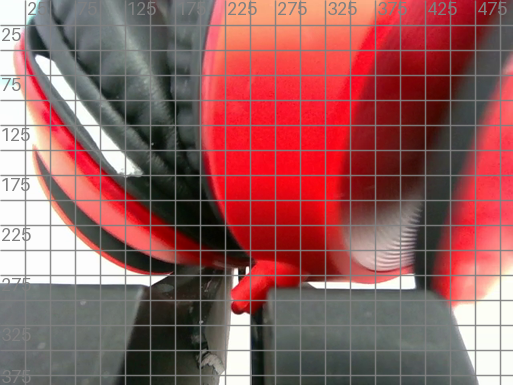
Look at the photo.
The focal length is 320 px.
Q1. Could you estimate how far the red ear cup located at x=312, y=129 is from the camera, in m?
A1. Looking through the camera, the red ear cup located at x=312, y=129 is about 0.060 meters away.

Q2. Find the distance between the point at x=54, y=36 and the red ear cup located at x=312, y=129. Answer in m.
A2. As the crow flies, the point at x=54, y=36 to the red ear cup located at x=312, y=129 is 0.064 meters.

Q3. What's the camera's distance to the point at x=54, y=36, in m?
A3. The point at x=54, y=36 lies at roughly 0.072 meters from the camera.

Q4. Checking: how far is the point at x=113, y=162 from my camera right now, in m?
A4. The point at x=113, y=162 sits 0.071 meters from the camera.

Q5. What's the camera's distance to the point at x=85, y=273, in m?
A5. The depth of the point at x=85, y=273 is 0.175 meters.

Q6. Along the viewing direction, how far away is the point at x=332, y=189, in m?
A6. Along the camera's viewing axis, the point at x=332, y=189 is 0.065 meters out.

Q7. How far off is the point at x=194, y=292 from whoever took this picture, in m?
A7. Looking through the camera, the point at x=194, y=292 is about 0.072 meters away.

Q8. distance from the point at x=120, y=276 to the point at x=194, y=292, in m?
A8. Straight-line distance, the point at x=120, y=276 to the point at x=194, y=292: 0.123 meters.

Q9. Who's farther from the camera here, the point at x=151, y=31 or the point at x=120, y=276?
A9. Of the point at x=151, y=31 and the point at x=120, y=276, the camera is farther from the point at x=120, y=276.

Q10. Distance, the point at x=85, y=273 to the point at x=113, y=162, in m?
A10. In the real scene, the point at x=85, y=273 and the point at x=113, y=162 are separated by 0.132 meters, point to point.

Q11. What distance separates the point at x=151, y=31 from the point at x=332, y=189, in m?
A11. Between the point at x=151, y=31 and the point at x=332, y=189, the distance is 0.053 meters.

